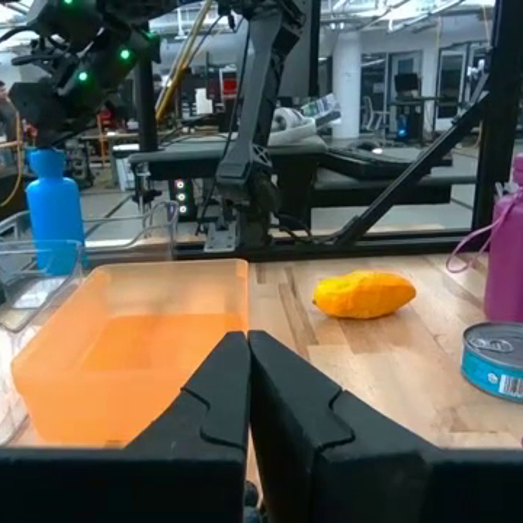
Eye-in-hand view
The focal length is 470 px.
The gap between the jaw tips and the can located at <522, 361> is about 14.7 inches.
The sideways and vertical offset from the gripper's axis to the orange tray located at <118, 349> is 4.2 inches to the left and 8.1 inches down.
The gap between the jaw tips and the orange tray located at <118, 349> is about 16.7 inches.
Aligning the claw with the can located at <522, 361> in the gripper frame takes 9.8 inches to the right and 5.8 inches down.
